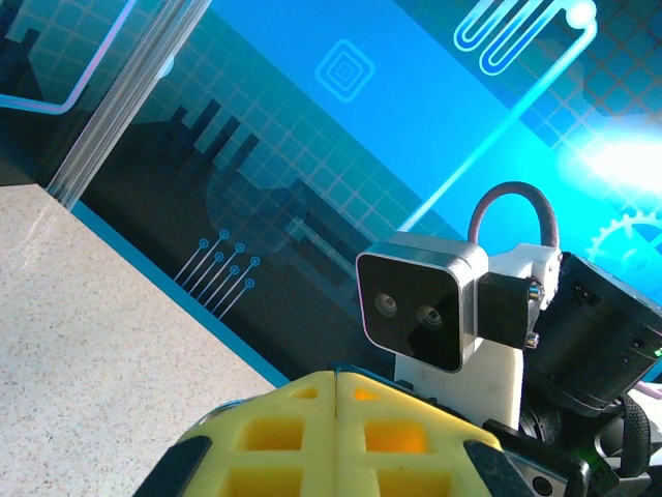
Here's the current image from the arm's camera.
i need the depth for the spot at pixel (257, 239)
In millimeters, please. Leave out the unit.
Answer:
717
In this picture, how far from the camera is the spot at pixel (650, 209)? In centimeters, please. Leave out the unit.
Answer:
62.8
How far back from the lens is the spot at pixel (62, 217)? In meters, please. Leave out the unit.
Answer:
0.652
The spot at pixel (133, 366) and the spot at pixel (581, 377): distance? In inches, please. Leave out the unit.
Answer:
20.4
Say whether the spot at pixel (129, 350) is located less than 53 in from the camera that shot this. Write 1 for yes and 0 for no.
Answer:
1
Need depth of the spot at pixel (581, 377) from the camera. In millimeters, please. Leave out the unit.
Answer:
179
